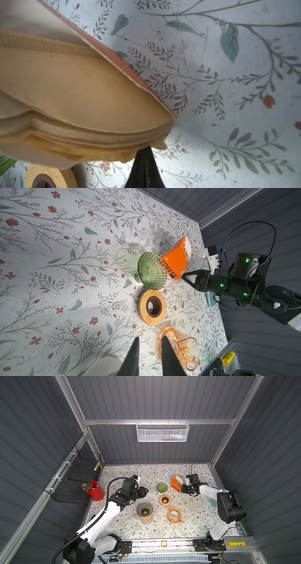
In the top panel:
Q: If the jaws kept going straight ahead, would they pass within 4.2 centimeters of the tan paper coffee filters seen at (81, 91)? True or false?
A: false
